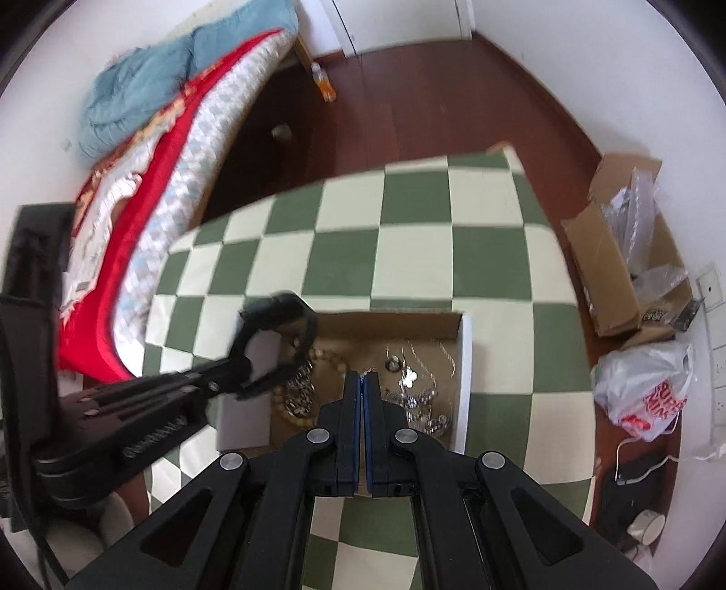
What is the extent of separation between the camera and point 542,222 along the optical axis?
0.773ft

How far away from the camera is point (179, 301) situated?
13.97 inches

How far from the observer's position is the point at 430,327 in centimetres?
20.2

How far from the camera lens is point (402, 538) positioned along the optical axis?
0.602 ft

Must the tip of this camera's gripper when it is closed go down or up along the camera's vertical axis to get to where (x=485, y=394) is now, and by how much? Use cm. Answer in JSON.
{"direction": "down", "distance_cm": 3.5}

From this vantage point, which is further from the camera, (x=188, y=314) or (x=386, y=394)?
(x=188, y=314)

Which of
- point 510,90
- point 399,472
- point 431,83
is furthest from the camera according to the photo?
point 431,83

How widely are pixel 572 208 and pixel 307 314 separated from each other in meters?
0.92

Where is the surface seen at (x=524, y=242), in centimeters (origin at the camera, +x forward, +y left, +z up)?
(23.6, -16.1, 6.5)

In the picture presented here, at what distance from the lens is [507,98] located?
87.3cm

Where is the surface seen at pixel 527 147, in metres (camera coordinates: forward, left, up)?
(0.769, -0.615, 0.591)

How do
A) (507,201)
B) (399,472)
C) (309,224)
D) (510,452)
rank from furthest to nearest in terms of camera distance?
(309,224) → (507,201) → (510,452) → (399,472)

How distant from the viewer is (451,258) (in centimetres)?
25.4

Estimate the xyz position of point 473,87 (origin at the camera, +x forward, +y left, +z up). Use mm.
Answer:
(948, -543, 1061)

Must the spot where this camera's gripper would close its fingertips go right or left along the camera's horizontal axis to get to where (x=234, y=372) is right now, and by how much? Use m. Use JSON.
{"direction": "left", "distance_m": 0.082}

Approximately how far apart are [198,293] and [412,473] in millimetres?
374

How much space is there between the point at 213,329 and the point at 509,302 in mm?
331

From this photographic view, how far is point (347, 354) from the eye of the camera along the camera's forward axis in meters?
0.25

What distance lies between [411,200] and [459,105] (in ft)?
3.48

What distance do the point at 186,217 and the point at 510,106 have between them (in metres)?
1.29

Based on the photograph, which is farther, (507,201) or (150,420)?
(507,201)

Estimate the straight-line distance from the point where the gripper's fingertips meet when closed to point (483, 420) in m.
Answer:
0.14

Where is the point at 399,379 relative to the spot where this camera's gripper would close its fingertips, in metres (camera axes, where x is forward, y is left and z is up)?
(0.103, -0.032, -0.024)

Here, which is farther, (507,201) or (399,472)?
(507,201)

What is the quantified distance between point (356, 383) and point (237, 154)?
5.106 ft

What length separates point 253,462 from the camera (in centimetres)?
6.9

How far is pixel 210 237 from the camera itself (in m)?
0.38
